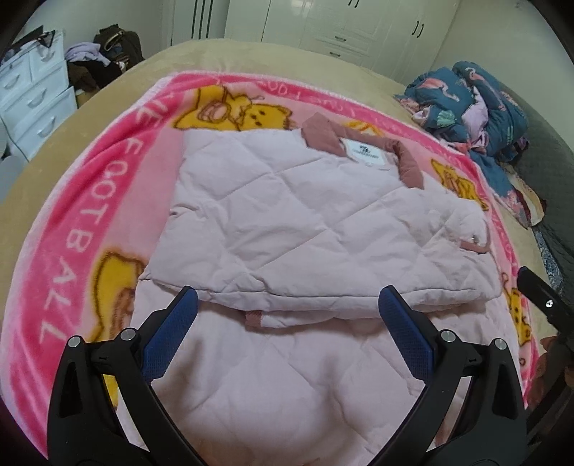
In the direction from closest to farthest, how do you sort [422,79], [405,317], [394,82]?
[405,317]
[422,79]
[394,82]

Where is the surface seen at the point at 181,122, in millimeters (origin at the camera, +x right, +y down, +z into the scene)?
(-183, -185, 323)

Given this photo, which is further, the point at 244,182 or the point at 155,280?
the point at 244,182

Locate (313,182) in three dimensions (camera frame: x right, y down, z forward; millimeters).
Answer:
(26, -44, 205)

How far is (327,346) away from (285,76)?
771 millimetres

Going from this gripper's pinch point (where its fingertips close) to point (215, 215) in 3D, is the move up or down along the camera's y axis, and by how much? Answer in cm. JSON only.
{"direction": "up", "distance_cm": 4.5}

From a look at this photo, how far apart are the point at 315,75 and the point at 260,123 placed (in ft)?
1.879

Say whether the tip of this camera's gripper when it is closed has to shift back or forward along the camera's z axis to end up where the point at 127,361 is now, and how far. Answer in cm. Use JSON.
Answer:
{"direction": "back", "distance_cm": 8.3}

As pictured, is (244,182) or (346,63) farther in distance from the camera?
(346,63)

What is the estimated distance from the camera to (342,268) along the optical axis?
0.525ft

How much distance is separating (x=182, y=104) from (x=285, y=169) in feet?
0.941

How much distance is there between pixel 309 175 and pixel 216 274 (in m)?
0.125

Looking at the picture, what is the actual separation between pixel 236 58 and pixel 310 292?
3.053ft

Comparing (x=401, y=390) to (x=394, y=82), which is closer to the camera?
(x=401, y=390)

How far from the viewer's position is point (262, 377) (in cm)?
13.8

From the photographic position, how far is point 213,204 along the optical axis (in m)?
0.177

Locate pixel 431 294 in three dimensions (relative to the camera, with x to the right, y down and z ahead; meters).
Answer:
(0.137, 0.062, 0.169)

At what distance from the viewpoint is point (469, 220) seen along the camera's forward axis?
0.823 ft

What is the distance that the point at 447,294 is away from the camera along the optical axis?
179mm

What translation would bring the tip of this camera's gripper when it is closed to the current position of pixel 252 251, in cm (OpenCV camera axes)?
(-2.5, -1.8, 2.9)

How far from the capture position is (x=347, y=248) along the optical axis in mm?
172

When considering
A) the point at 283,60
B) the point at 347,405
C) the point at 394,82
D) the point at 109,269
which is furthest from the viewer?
the point at 394,82

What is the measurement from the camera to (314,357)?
0.157 m

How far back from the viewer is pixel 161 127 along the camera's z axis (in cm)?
30.5

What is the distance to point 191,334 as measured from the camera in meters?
0.142

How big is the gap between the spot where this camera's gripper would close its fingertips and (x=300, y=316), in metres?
0.047

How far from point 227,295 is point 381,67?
9.268 ft
